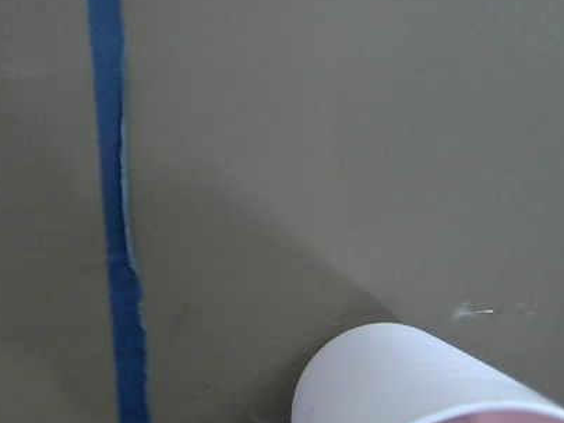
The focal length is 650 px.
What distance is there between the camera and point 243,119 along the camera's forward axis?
21.9 cm

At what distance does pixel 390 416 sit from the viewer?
169 mm

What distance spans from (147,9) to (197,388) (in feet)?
0.428

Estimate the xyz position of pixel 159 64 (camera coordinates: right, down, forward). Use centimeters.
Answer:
(-4.0, -4.8, 20.9)

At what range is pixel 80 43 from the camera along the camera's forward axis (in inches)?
7.94

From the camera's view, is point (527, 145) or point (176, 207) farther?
point (527, 145)

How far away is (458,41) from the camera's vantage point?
233 mm

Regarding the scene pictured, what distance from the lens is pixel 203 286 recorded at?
0.740ft

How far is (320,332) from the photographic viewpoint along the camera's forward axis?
240 millimetres

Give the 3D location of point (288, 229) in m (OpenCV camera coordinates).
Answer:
(0.002, 0.006, 0.230)

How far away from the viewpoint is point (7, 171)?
0.668 ft

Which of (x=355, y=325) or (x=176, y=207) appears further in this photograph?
(x=355, y=325)

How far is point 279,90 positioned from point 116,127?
5.6 cm

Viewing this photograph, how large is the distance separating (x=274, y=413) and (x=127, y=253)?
7.9 cm

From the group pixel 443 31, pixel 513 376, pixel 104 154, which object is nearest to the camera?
pixel 104 154

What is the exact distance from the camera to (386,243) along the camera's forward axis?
0.240 metres

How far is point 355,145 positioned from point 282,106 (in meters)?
0.030
